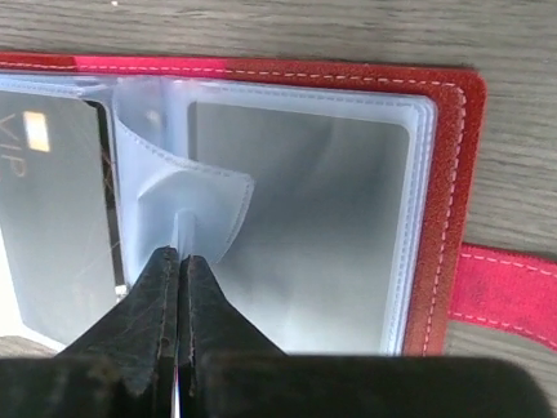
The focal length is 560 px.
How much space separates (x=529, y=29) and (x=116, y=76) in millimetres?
96

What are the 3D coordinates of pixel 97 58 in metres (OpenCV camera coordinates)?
(-0.049, -0.041, 0.146)

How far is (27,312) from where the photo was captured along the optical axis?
0.595 ft

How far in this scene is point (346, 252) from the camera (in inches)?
5.56

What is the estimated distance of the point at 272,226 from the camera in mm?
145

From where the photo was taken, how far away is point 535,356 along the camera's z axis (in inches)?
5.89

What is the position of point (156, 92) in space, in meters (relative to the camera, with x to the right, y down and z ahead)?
(-0.032, -0.030, 0.142)

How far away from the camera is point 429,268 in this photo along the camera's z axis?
14.0 cm

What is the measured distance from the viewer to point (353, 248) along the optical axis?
140mm

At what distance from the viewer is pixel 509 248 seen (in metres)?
0.140

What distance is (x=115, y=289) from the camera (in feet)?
0.534

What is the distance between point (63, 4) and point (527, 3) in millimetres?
111

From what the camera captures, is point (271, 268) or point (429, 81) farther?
point (271, 268)

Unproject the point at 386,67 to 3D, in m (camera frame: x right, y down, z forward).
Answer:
(0.023, -0.031, 0.128)

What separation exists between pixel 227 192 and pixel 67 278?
0.063 m

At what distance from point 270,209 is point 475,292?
0.175 ft

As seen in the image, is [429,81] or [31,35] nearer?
[429,81]

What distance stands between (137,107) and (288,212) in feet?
0.157

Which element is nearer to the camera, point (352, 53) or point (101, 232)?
point (352, 53)

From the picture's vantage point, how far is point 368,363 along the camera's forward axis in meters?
0.036

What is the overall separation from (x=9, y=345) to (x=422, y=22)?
0.615 ft
